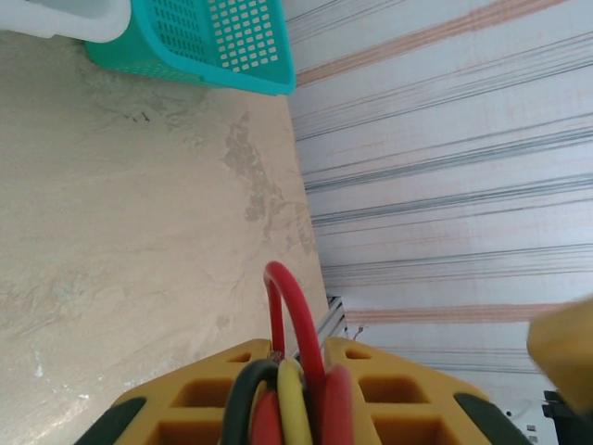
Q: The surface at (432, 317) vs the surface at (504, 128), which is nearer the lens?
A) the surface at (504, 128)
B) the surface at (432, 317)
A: A) the surface at (504, 128)
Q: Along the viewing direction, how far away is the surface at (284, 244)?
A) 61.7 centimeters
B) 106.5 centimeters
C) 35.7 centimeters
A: A) 61.7 centimeters
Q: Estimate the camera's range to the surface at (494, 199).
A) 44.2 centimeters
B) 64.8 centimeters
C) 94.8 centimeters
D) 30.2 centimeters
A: B) 64.8 centimeters
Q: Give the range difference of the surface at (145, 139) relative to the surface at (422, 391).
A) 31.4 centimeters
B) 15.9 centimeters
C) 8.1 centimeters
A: A) 31.4 centimeters
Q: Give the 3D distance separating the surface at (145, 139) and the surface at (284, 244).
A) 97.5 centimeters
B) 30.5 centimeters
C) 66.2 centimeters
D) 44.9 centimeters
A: B) 30.5 centimeters
